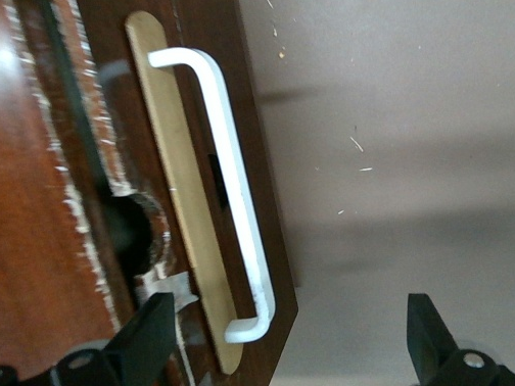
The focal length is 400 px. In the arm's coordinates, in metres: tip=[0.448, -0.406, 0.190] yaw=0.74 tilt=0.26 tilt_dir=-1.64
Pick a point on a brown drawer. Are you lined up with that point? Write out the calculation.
Brown drawer: pixel (196, 211)
Spot straight below the gripper: (348, 163)
Offset right in the picture ≈ -0.060 m
Offset up in the picture ≈ 0.021 m (as if seen from straight overhead; perspective puts the point's pixel below the landing spot)
Picture right, in the arm's axes = (cos(yaw), sin(yaw)) = (cos(0.74), sin(0.74)) = (0.738, 0.674)
Picture up, in the arm's axes = (-sin(yaw), cos(yaw)) = (-0.674, 0.738)
Move = offset right · picture right + offset up · picture up = -0.060 · (0.738, 0.674) + 0.021 · (-0.674, 0.738) = (-0.058, -0.025) m
Goal = tip + move = (0.448, -0.406) + (-0.058, -0.025) = (0.390, -0.431) m
Distance to move = √((-0.058)² + (-0.025)²) = 0.063 m
Lined up (within 0.02 m)? 0.063 ≥ 0.02, so no
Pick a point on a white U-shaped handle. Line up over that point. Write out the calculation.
White U-shaped handle: pixel (231, 189)
Spot straight below the gripper: (348, 163)
Offset right in the picture ≈ -0.043 m
Offset up in the picture ≈ 0.031 m (as if seen from straight overhead; perspective puts the point's pixel below the landing spot)
Picture right, in the arm's axes = (cos(yaw), sin(yaw)) = (cos(0.74), sin(0.74)) = (0.738, 0.674)
Picture up, in the arm's axes = (-sin(yaw), cos(yaw)) = (-0.674, 0.738)
Move = offset right · picture right + offset up · picture up = -0.043 · (0.738, 0.674) + 0.031 · (-0.674, 0.738) = (-0.053, -0.006) m
Goal = tip + move = (0.448, -0.406) + (-0.053, -0.006) = (0.395, -0.412) m
Distance to move = √((-0.053)² + (-0.006)²) = 0.053 m
Lined up before the move (within 0.02 m)? 0.053 ≥ 0.02, so no
